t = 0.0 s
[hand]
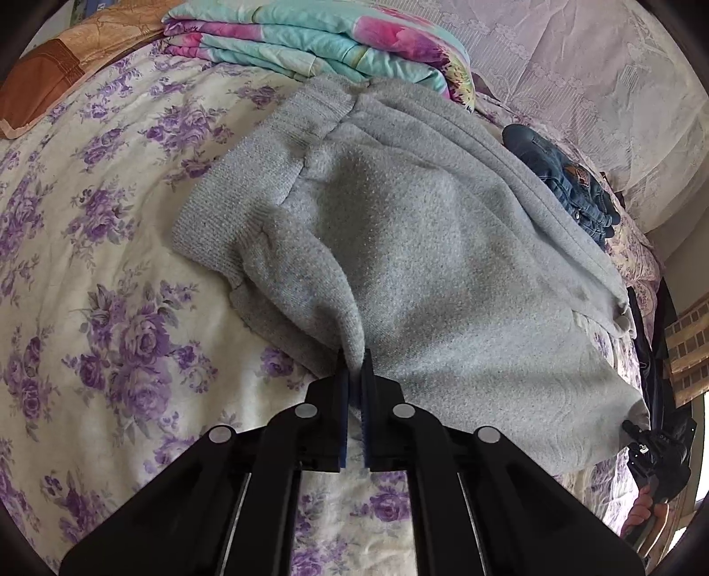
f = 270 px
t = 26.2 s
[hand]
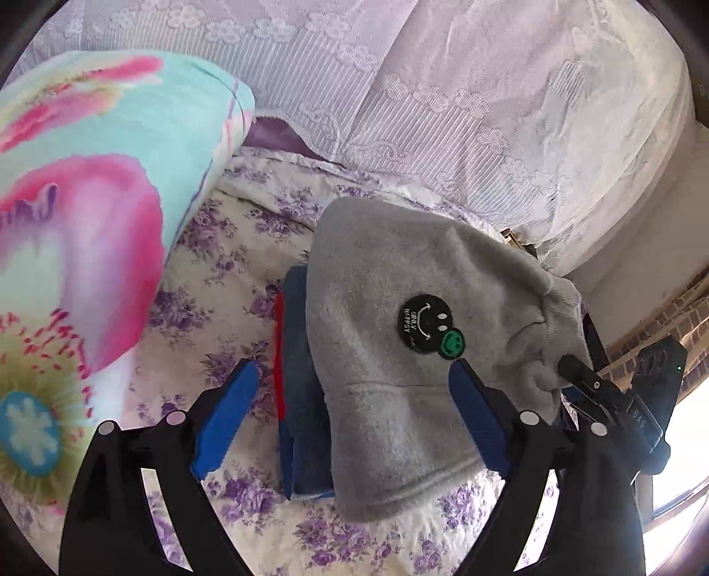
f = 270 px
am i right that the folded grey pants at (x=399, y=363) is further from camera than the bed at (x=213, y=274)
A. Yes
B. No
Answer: B
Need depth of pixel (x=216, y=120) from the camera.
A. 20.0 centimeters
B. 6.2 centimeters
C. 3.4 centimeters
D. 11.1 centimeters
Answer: A
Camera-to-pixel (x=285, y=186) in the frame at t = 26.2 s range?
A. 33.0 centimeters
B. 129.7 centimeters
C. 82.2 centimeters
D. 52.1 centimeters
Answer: A
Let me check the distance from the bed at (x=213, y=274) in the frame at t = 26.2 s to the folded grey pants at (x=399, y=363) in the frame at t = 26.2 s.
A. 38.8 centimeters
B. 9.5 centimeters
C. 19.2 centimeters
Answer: C
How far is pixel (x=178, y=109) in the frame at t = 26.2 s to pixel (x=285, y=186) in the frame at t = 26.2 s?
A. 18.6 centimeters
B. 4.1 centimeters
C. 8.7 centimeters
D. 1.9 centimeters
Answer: A
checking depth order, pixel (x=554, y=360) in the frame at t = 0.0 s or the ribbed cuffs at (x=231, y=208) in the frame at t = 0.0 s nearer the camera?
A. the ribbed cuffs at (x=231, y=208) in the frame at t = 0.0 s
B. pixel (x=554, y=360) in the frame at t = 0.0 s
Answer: A
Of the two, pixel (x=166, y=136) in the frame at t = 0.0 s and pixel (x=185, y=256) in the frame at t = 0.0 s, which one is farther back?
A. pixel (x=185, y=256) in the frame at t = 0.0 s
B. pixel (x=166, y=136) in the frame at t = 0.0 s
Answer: B
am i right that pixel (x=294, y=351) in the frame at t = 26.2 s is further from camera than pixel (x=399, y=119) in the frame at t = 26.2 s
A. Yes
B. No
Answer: B
